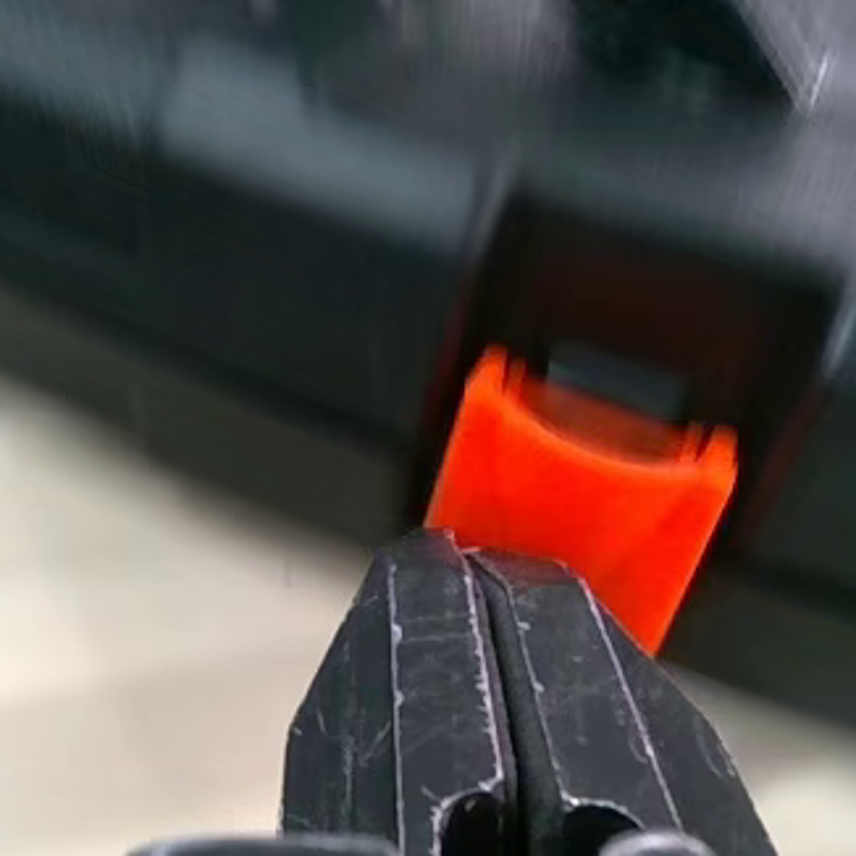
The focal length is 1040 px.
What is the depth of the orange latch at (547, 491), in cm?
10.8
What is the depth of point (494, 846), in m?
0.062
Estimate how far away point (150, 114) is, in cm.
10.9
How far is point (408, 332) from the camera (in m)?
0.109
